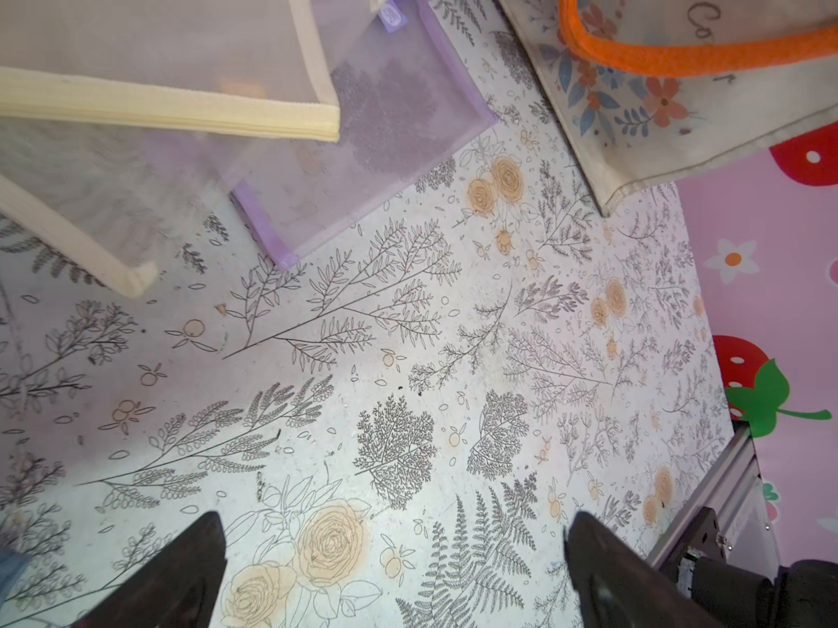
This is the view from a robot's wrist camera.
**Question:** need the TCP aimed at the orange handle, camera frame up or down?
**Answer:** up

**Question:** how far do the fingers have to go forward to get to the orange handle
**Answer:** about 20.1 cm

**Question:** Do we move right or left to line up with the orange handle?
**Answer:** right

